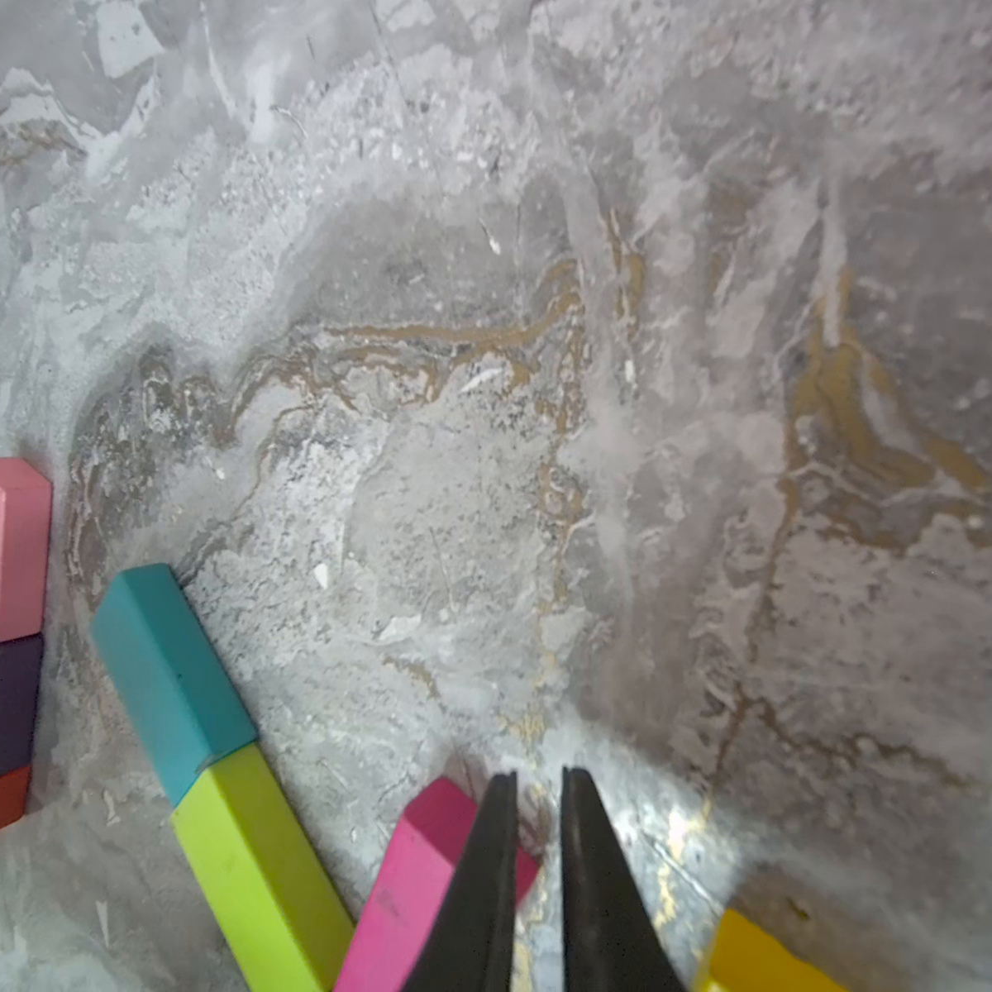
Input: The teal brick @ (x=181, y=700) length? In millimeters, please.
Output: It comes to about 59 millimeters.
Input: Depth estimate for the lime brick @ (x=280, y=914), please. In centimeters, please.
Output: That's 13.8 centimeters.
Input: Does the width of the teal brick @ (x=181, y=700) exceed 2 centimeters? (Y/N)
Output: Y
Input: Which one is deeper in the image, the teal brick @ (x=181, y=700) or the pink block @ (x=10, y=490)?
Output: Probably the pink block.
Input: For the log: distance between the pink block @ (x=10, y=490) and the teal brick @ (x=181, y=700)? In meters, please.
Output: Estimated: 0.117 meters.
